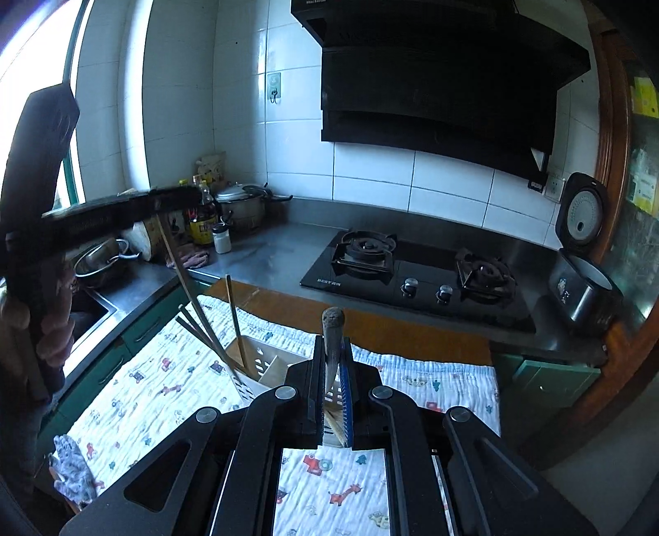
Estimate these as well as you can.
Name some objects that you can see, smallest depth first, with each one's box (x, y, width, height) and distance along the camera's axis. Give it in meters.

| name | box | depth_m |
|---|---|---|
| white plastic basket | [226, 335, 116, 112] | 0.383 |
| black gas stove | [300, 231, 235, 102] | 0.806 |
| gray cloth | [166, 244, 43, 25] | 0.842 |
| metal cooking pot | [215, 183, 77, 47] | 0.990 |

